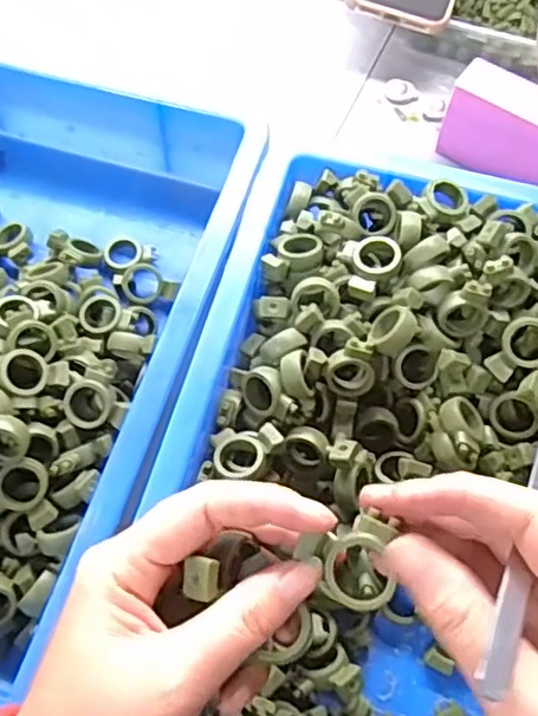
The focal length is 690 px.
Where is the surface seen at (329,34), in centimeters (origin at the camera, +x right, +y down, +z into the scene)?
(5.3, -28.3, 59.7)

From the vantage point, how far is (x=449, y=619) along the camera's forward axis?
0.757 feet

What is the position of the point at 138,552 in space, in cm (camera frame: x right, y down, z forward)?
(-4.7, 6.9, 25.0)

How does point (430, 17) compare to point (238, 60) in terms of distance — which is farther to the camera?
point (238, 60)

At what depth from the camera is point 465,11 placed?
1.838 ft

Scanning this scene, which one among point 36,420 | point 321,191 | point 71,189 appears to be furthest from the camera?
point 71,189

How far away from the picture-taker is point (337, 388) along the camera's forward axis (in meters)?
0.38

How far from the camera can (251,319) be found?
1.331 feet

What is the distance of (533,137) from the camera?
0.47 m

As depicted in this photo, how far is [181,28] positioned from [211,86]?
0.06 meters

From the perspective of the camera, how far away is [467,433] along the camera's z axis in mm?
369

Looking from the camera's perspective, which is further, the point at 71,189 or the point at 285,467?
the point at 71,189

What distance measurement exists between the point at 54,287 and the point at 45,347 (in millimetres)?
47

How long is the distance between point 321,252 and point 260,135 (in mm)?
93

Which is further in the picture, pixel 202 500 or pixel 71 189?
pixel 71 189

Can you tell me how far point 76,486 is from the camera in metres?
0.37

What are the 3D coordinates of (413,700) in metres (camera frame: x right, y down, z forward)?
(0.074, 0.177, 0.373)

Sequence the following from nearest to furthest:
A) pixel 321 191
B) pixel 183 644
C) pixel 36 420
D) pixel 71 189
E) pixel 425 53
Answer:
1. pixel 183 644
2. pixel 36 420
3. pixel 321 191
4. pixel 71 189
5. pixel 425 53

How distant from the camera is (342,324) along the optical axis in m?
0.38

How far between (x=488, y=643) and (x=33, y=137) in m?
0.45

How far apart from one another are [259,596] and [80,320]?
0.760 feet

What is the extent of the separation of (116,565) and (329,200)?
0.27 m

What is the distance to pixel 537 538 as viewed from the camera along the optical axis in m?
0.23
